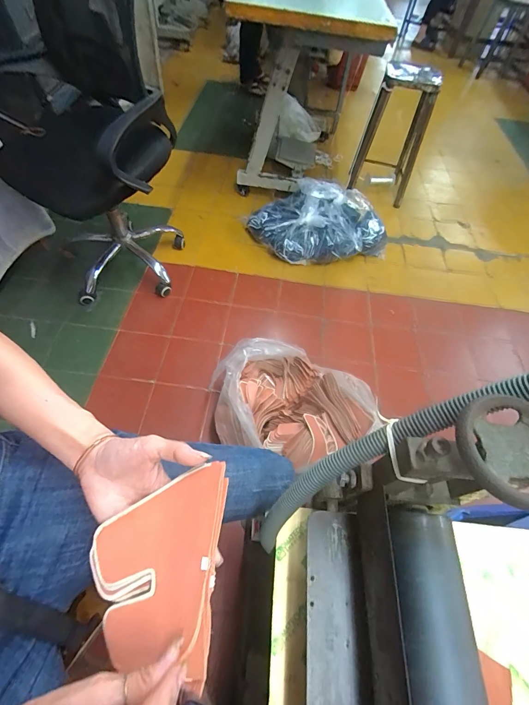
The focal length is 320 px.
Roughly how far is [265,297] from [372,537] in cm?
113.7

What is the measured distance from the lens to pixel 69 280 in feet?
4.21

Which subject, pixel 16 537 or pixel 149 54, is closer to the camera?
pixel 16 537

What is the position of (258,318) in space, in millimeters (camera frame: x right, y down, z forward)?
(-25, -137, 1279)

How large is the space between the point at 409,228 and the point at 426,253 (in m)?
0.15

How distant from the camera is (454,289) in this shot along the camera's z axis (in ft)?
4.74

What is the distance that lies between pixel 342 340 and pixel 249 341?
46.3 cm

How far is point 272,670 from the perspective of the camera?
0.38 metres

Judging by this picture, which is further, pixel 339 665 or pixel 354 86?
pixel 354 86

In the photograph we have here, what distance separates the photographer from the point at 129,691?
21.8cm

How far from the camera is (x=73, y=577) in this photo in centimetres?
35.0

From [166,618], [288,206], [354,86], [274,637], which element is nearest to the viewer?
[166,618]

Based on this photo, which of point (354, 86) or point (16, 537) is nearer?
point (16, 537)

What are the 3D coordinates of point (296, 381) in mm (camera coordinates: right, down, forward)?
(97, 89, 979)

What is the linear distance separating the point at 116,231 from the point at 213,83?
1.48 m

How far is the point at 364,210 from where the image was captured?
1397 mm

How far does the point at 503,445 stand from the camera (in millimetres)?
245

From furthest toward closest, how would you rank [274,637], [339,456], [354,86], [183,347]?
[354,86] → [183,347] → [274,637] → [339,456]

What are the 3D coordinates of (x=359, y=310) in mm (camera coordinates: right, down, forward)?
(393, -173, 1328)

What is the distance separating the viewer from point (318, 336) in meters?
1.28

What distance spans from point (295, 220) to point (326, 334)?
532 millimetres

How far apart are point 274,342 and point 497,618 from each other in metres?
0.75

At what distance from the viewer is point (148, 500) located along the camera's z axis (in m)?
0.29
